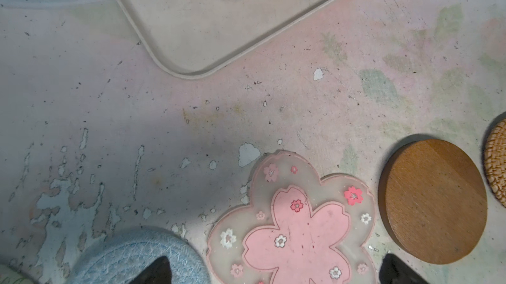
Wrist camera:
How far is the pink flower coaster seen at (294, 242) from me, looking through this camera? (in mm)
193 millimeters
Which way to the pink flower coaster seen at (294, 242) from the tool tip, left or right?
right
